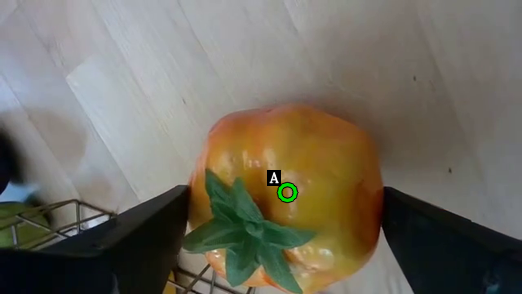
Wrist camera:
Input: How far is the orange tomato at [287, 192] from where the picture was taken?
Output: I'd say 0.08 m.
